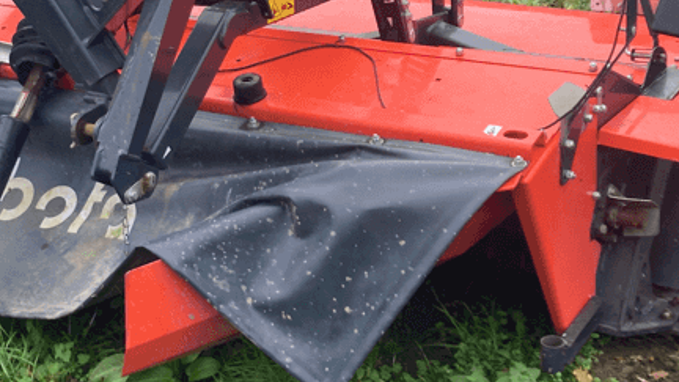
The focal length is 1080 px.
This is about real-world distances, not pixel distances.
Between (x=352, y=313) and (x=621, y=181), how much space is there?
923 millimetres

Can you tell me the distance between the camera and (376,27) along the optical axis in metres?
3.74

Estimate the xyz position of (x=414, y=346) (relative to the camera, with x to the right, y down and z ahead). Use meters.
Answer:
(0.19, 0.41, 2.90)

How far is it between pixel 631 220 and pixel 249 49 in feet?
4.01

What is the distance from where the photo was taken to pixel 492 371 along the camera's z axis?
2.81m

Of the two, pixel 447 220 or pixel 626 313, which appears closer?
pixel 447 220

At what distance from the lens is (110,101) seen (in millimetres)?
2576

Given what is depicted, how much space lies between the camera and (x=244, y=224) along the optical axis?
255cm

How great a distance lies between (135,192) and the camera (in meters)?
2.58

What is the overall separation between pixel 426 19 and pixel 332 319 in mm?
1517

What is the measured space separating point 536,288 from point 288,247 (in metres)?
0.88

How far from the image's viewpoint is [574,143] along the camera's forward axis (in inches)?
102

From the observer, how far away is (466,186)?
2.50 meters

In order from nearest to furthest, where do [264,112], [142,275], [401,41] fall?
[142,275] < [264,112] < [401,41]

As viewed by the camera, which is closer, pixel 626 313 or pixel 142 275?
pixel 142 275

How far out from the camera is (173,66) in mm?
2649

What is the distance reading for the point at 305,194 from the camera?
2.58 m

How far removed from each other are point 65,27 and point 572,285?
1406 millimetres

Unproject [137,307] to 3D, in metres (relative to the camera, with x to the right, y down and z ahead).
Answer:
(-0.46, 0.26, 2.43)

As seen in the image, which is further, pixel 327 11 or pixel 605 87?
pixel 327 11

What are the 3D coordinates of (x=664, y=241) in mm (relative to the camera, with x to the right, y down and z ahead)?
(884, 134, 3082)

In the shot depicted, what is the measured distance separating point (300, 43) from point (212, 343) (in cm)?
108

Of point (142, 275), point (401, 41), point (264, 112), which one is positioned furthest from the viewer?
point (401, 41)
